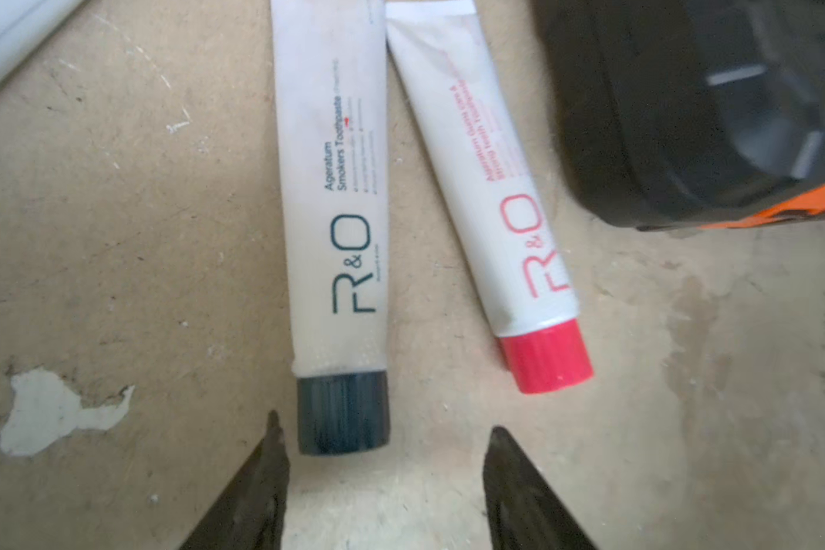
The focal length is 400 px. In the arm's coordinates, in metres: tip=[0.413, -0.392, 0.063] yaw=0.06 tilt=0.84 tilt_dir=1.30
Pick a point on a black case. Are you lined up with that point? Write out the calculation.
Black case: at (747, 37)
Where the gripper would land if lowered straight down: (376, 443)
Offset right in the image ~ 0.104 m
Offset up in the image ~ 0.111 m
Image right, in the arm's axes = (cos(yaw), sin(yaw)) = (cos(0.06), sin(0.06)) = (0.998, 0.060)
Image up, in the arm's axes = (-sin(yaw), cos(yaw)) = (-0.060, 0.998)
Move = offset right * image right + offset up * image up = 0.104 * (0.998, 0.060) + 0.111 * (-0.060, 0.998) = (0.097, 0.117) m
Goal = tip + move = (0.413, -0.392) + (0.097, 0.117) = (0.510, -0.275) m
Distance to move = sqrt(0.097**2 + 0.117**2) = 0.152 m
Lined up (within 0.02 m)? 0.152 >= 0.02, so no
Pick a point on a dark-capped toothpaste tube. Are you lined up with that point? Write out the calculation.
Dark-capped toothpaste tube: at (329, 176)
Where the gripper would land if lowered straight down: (376, 443)
Offset right in the image ~ -0.016 m
Offset up in the image ~ 0.074 m
Image right, in the arm's axes = (cos(yaw), sin(yaw)) = (cos(0.06), sin(0.06)) = (0.998, 0.060)
Image up, in the arm's axes = (-sin(yaw), cos(yaw)) = (-0.060, 0.998)
Move = offset right * image right + offset up * image up = -0.016 * (0.998, 0.060) + 0.074 * (-0.060, 0.998) = (-0.020, 0.073) m
Goal = tip + move = (0.413, -0.392) + (-0.020, 0.073) = (0.393, -0.319) m
Distance to move = sqrt((-0.020)**2 + 0.073**2) = 0.076 m
Lined up (within 0.02 m)? 0.076 >= 0.02, so no
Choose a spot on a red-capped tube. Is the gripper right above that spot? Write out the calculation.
Red-capped tube: at (478, 158)
Where the gripper would land if lowered straight down: (376, 443)
Offset right in the image ~ 0.041 m
Offset up in the image ~ 0.090 m
Image right, in the arm's axes = (cos(yaw), sin(yaw)) = (cos(0.06), sin(0.06)) = (0.998, 0.060)
Image up, in the arm's axes = (-sin(yaw), cos(yaw)) = (-0.060, 0.998)
Move = offset right * image right + offset up * image up = 0.041 * (0.998, 0.060) + 0.090 * (-0.060, 0.998) = (0.036, 0.092) m
Goal = tip + move = (0.413, -0.392) + (0.036, 0.092) = (0.449, -0.300) m
Distance to move = sqrt(0.036**2 + 0.092**2) = 0.099 m
Lined up (within 0.02 m)? 0.099 >= 0.02, so no
